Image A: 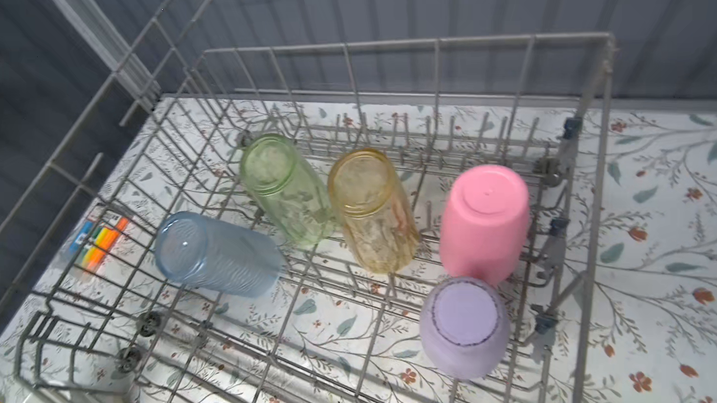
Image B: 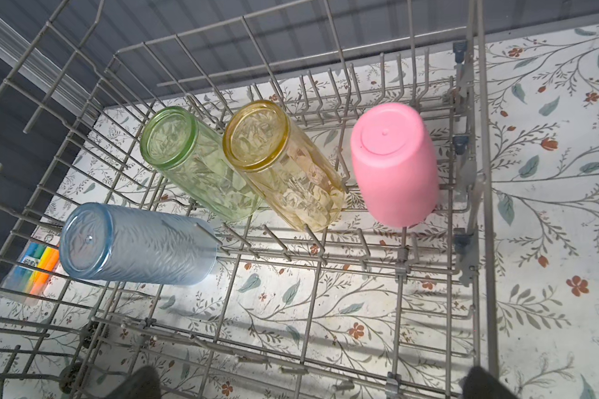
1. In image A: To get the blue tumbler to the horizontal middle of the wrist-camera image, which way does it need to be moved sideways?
right
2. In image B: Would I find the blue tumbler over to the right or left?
left
